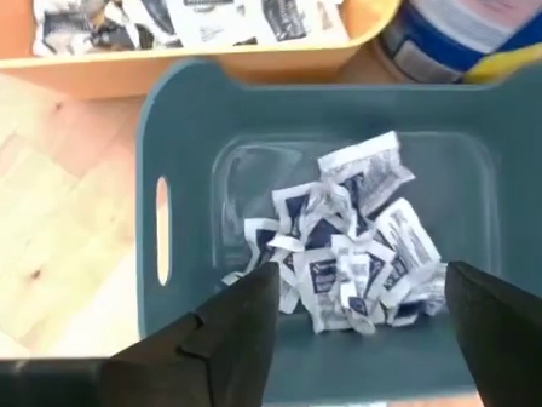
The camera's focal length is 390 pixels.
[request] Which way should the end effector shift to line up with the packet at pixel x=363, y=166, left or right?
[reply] Right
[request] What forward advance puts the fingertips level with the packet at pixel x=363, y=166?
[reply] 0.121 m
